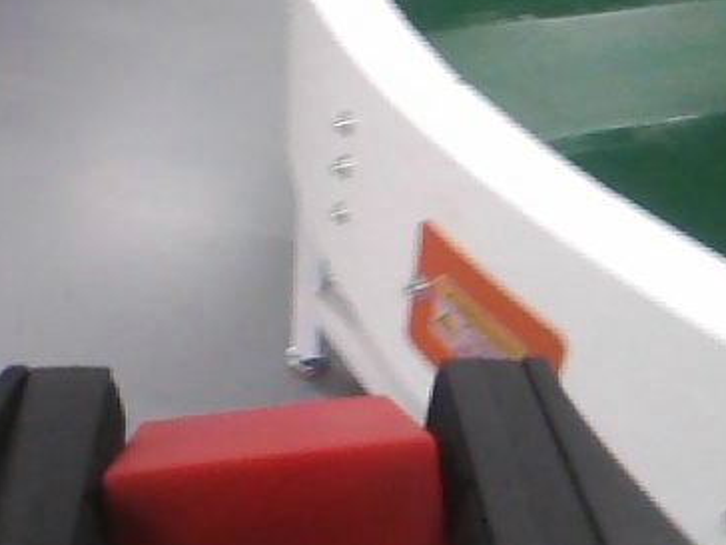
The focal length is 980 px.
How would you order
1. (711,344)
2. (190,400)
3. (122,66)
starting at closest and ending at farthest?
1. (711,344)
2. (190,400)
3. (122,66)

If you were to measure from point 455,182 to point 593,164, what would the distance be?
0.119 m

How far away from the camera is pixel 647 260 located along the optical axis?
1.811 feet

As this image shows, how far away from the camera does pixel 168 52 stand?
238.5cm

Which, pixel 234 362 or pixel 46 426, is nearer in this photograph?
pixel 46 426

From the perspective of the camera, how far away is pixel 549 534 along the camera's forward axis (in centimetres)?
9.0

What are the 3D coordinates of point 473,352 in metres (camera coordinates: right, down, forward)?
(0.075, 0.054, 0.694)

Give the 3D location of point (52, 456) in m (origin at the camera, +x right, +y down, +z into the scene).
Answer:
(-0.032, 0.019, 0.100)

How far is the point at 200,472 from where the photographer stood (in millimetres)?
103

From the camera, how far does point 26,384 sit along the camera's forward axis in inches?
4.42

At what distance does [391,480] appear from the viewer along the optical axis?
4.18 inches

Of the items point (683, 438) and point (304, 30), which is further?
point (304, 30)

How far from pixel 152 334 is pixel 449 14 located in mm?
939

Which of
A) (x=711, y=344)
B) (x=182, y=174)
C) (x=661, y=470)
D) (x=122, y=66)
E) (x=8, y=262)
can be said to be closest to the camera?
(x=711, y=344)

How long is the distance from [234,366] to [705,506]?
1.099 metres

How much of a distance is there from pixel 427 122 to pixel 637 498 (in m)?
0.567

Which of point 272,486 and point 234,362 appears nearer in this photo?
point 272,486

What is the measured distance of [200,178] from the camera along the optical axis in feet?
6.528

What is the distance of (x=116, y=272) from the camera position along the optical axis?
68.80 inches

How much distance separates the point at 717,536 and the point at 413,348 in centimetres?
26.1

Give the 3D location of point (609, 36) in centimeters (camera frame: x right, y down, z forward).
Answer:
(20.9, -20.1, 84.9)

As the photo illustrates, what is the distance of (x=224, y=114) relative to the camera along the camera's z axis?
218.5cm

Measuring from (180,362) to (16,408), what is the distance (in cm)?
151.4
